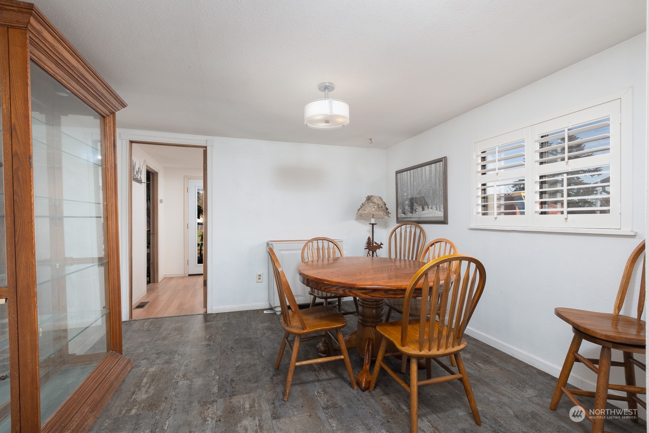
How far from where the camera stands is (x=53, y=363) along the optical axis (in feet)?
5.10

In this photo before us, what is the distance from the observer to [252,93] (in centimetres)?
242

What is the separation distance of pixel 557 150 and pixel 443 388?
73.8 inches

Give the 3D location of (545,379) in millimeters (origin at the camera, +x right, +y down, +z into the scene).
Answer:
(1551, 1143, 2057)

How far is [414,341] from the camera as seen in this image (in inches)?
64.8

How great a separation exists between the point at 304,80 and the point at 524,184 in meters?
1.91

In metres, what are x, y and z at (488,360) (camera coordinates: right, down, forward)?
(1.30, 1.15, 2.33)

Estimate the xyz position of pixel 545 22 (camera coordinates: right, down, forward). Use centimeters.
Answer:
(118, -104, 157)

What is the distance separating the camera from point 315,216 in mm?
4098

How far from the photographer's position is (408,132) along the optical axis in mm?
3561

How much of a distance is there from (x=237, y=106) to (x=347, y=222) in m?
2.23

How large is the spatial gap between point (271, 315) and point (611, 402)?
2952 mm

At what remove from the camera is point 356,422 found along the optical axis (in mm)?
1630

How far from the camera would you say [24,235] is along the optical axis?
128 centimetres

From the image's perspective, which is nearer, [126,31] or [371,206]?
[126,31]

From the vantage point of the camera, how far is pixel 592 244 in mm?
1900

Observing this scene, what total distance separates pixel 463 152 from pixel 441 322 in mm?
2005

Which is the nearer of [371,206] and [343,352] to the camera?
[343,352]

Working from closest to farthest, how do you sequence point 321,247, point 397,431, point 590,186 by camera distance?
point 397,431, point 590,186, point 321,247

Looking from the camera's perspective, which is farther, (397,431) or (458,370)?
(458,370)

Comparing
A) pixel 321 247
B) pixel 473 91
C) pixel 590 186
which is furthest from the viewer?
pixel 321 247

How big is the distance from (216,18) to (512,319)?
298cm

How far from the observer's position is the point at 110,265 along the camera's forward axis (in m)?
2.12
